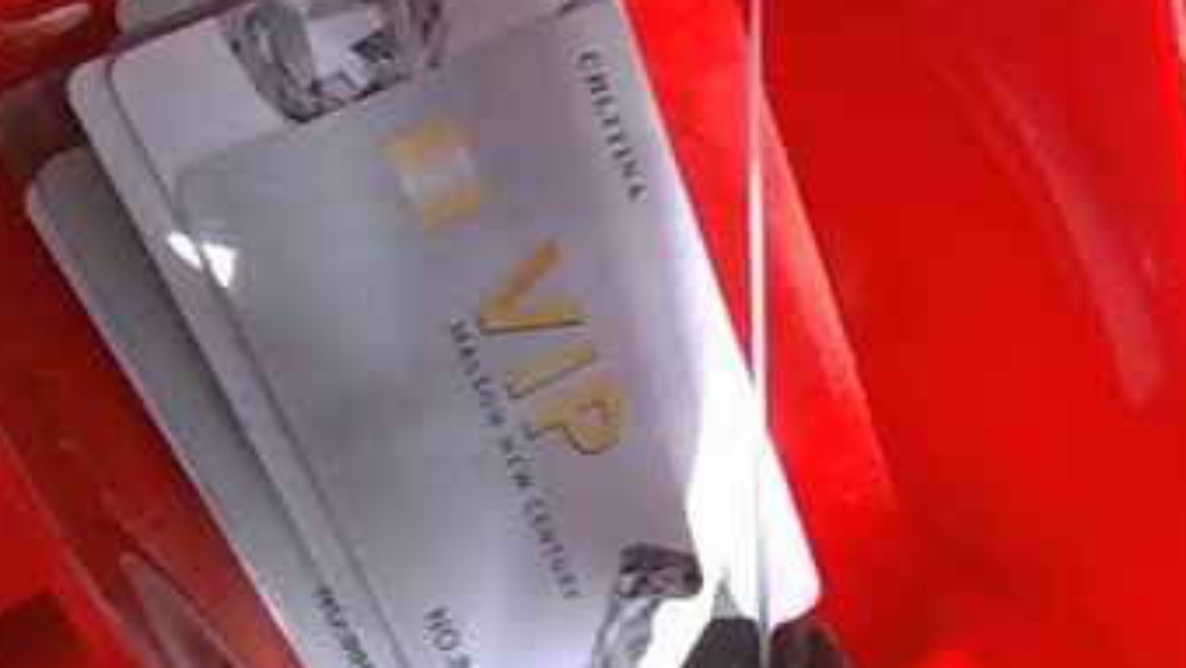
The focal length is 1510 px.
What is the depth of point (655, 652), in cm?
19.9
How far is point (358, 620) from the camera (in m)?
0.176
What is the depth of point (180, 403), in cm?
16.2
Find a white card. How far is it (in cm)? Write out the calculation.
Pixel: (453, 243)
Opposite edges: (328, 493), (721, 301)
Size in pixels = sqrt((721 - 328)**2 + (493 - 301)**2) = 437 px
True size ~ 5.3 cm
Depth = focal length * true size / size in pixels = 1510 * 5.3 / 437 = 18.3 cm
